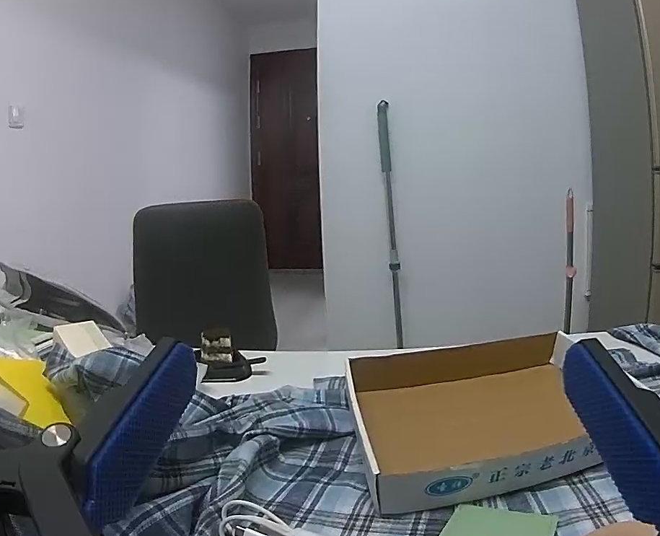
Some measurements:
The point at 224,400 nearer to the lens than the point at 374,45? Return a boolean.
Answer:
true
how far between the point at 449,79 and the point at 264,18
Give it in metres. Leave out the unit.
Answer:
3.22
Tell me the distance between the point at 587,92 and the point at 591,9. Give it in metres. Leave out the unit.
Answer:
0.30
Need the farther of the point at 264,18 and the point at 449,79 from the camera.
Answer:
point at 264,18
Seen from the camera, which is farther off, the point at 591,9 or the point at 587,92?
Answer:
point at 587,92
The point at 358,257: more than 0.75 m from the lens or not? Return a boolean.
Answer:
true
Measure the point at 224,400 to the point at 358,257, straight line. Give it in metres. Leave out the unit.
Answer:
1.14
